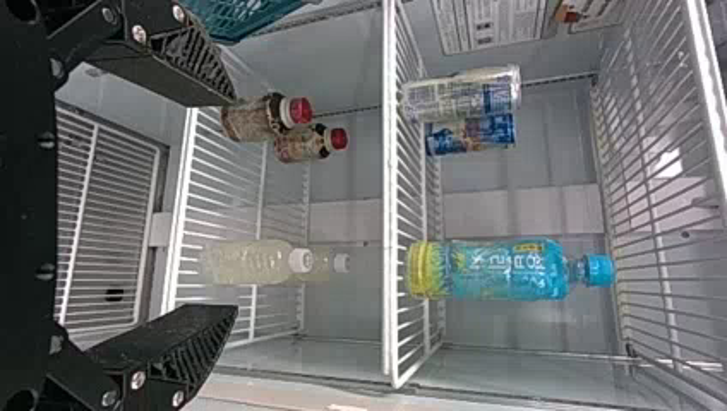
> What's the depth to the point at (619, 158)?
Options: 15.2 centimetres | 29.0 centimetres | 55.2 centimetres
55.2 centimetres
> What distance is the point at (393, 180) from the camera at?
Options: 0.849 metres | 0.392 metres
0.392 metres
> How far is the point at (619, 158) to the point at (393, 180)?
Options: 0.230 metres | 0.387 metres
0.387 metres
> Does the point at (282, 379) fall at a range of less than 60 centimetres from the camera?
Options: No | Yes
Yes
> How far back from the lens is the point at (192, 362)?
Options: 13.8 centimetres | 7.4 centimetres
13.8 centimetres
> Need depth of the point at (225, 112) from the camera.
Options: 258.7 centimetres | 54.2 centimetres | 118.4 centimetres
54.2 centimetres
